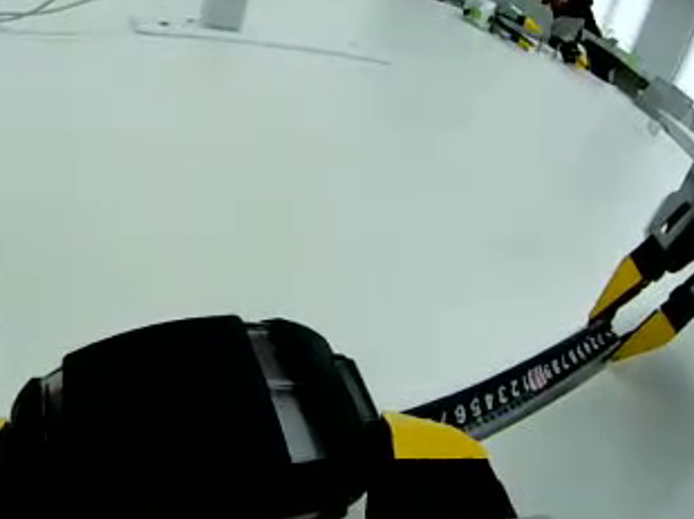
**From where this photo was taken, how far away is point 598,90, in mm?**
I'd estimate 1240 mm.

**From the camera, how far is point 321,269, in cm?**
Roughly 23.7 cm.

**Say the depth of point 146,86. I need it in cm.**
Maybe 29.9 cm.

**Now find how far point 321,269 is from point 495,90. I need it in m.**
Just about 0.521 m.

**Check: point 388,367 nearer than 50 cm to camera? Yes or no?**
Yes.

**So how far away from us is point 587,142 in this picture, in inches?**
Approximately 26.2 in.

